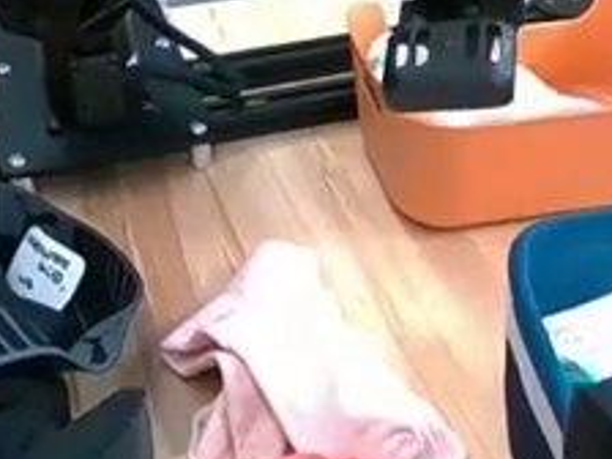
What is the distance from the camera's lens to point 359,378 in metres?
0.400

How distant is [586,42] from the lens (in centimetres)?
59.7

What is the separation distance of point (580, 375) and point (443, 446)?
0.283 ft

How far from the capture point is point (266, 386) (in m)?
0.382

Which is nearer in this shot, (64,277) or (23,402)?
(23,402)

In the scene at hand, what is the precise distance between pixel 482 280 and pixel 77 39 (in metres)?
0.261

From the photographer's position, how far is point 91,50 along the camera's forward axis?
51.4 centimetres

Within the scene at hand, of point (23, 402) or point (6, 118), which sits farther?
point (6, 118)

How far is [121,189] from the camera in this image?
0.536 m

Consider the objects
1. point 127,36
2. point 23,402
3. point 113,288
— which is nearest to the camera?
point 23,402

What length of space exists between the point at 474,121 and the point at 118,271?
197mm

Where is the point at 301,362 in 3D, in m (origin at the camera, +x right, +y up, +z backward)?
(-0.002, -0.060, -0.397)

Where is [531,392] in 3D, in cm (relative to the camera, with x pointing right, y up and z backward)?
(7.2, -5.2, -28.2)

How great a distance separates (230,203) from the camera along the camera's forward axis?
0.526 m

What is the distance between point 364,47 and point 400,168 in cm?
8.6

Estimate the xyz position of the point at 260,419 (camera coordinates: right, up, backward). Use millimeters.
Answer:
(-20, -84, -387)

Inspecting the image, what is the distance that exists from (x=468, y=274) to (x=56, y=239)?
0.219m

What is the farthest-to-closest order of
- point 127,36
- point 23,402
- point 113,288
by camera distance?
point 127,36 > point 113,288 > point 23,402

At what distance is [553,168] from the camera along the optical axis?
1.582 ft

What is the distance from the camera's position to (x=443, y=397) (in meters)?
0.416

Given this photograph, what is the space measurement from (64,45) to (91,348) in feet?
0.651

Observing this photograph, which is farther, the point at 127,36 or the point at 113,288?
the point at 127,36

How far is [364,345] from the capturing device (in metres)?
0.429
